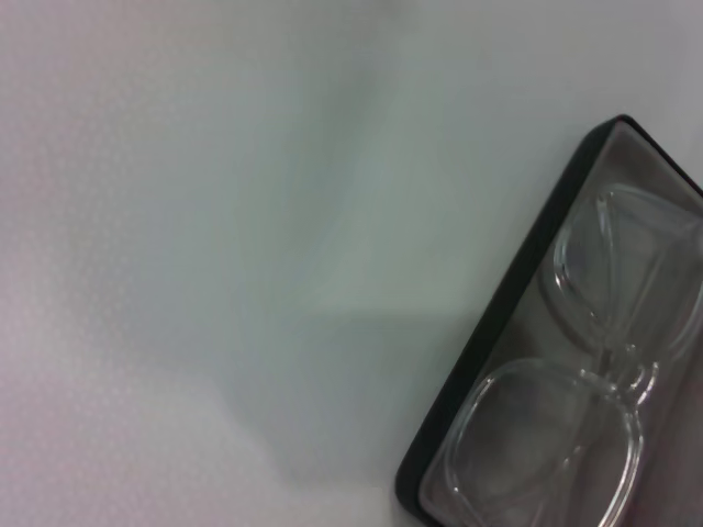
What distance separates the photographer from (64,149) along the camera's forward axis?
17.3cm

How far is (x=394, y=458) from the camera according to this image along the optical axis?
0.202 m

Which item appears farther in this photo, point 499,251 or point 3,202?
point 499,251

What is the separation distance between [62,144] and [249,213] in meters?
0.051

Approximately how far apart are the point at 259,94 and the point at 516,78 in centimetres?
9.7

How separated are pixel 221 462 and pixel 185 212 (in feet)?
0.226

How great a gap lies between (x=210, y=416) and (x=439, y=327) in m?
0.077

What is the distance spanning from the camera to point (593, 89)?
25.5 centimetres

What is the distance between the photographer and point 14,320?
164mm

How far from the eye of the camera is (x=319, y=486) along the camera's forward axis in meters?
0.191

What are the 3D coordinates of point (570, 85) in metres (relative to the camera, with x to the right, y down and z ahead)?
(0.079, -0.067, 0.250)

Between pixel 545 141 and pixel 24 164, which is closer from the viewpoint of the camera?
pixel 24 164

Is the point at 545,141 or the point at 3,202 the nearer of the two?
the point at 3,202

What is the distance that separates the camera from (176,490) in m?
0.176

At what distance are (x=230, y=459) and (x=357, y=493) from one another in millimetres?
40

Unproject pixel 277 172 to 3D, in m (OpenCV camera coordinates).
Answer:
(-0.024, -0.027, 0.195)

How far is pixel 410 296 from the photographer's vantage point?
0.209 m

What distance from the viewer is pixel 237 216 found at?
0.189 meters

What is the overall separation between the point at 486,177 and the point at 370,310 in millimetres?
64

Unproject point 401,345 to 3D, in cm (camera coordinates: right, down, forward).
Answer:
(1.3, 2.5, 20.7)

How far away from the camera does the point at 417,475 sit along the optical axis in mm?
199
